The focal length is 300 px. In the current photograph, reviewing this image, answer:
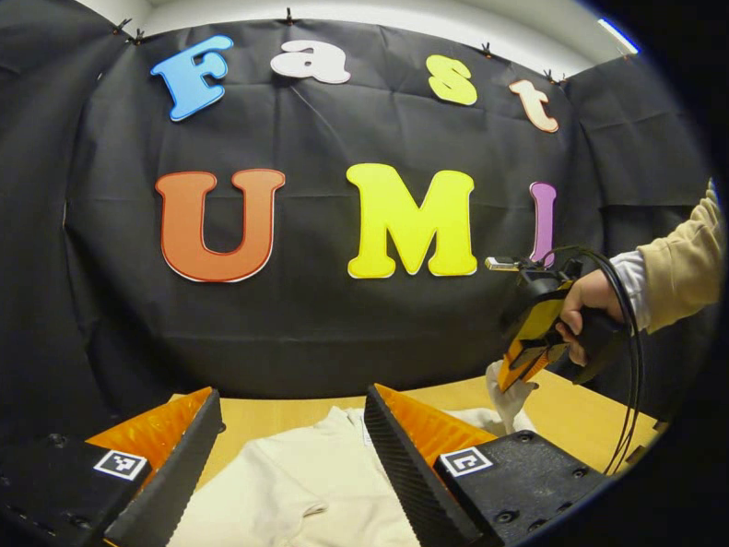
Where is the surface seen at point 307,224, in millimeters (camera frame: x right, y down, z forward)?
(-123, -123, 630)

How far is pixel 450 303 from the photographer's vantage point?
0.726m

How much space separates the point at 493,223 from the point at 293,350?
63.4cm

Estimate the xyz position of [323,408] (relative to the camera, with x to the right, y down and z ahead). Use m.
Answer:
(-0.082, 0.360, 0.624)

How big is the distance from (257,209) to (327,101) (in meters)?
0.368

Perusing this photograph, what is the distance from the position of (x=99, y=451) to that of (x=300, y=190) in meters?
0.644

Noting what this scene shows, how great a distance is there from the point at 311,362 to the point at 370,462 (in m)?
0.312

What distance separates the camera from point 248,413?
1.842 feet

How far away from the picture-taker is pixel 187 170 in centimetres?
55.5

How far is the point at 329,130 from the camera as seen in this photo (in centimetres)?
62.8

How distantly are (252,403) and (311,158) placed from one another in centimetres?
67.9

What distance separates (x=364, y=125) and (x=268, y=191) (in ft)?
1.004

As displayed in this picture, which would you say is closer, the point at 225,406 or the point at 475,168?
the point at 225,406

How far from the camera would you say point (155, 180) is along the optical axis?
1.749 ft

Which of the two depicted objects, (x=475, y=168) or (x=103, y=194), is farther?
(x=475, y=168)

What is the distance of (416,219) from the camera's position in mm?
682

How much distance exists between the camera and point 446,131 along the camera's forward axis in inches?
28.08

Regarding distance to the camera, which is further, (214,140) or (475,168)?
(475,168)

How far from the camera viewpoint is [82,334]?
0.468m

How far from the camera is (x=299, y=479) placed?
13.76 inches

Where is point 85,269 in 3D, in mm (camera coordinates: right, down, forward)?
(-654, -8, 465)
